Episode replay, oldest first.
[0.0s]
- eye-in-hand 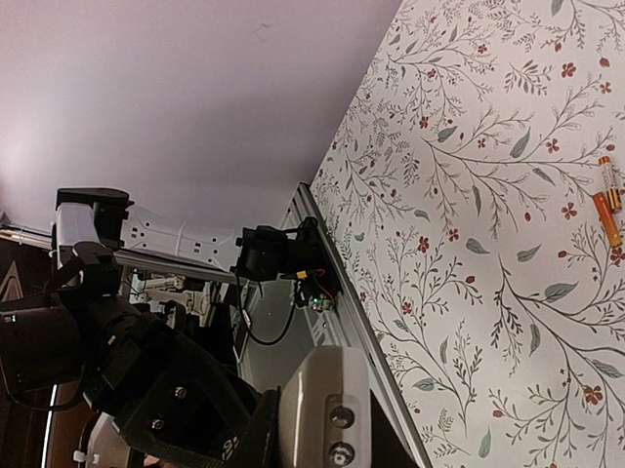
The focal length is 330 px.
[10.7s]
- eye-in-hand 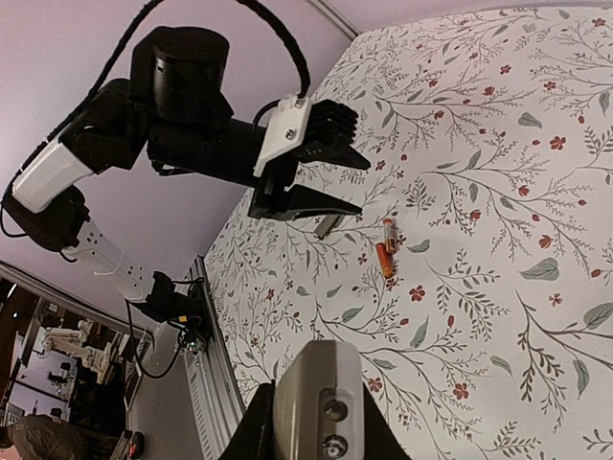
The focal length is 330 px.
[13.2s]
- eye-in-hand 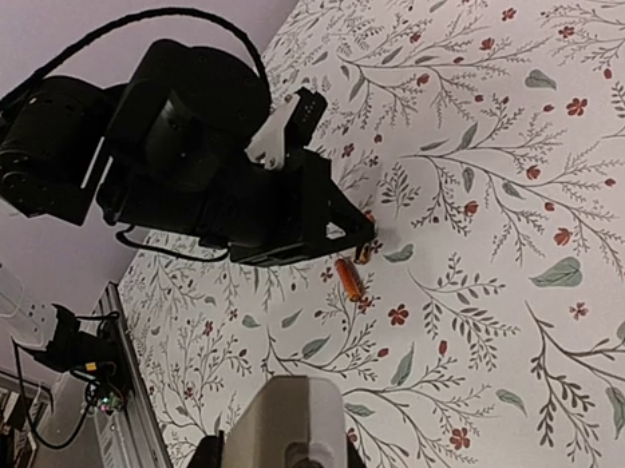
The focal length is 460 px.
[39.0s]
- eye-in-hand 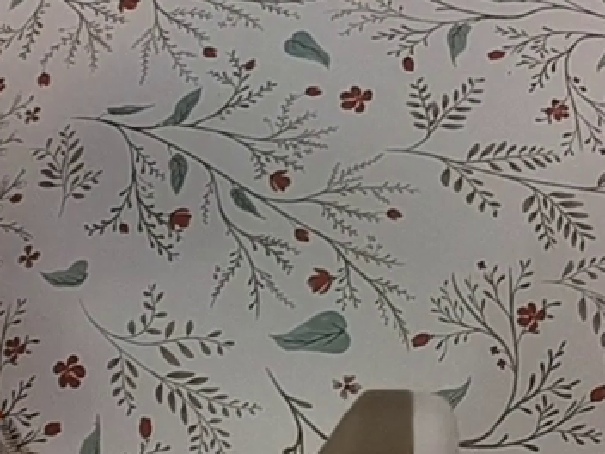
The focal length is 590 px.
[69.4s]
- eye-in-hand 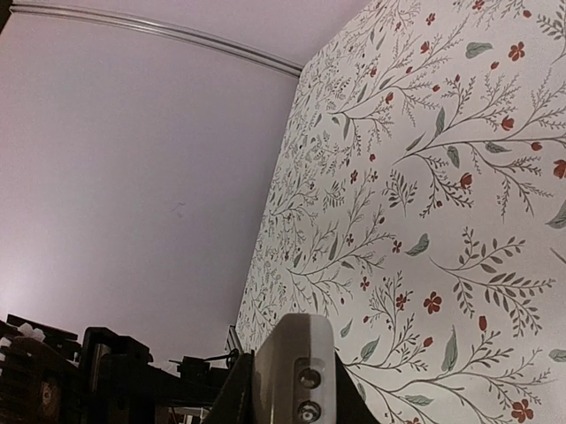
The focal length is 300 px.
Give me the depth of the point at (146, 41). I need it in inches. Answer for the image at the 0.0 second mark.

It's 19.1 in away.

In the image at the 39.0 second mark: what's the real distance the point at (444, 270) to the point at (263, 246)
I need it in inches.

Straight line: 3.3 in.

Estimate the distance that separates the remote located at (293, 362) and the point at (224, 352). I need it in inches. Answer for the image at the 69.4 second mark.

About 32.1 in, straight-line.

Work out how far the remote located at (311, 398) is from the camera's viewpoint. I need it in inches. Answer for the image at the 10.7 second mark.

That's 2.6 in.

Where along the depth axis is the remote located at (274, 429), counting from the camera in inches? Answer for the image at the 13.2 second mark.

Depth: 2.7 in.

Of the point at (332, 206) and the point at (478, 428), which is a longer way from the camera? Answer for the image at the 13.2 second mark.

My answer is the point at (332, 206).

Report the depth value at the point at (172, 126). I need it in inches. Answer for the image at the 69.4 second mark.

About 27.9 in from the camera.

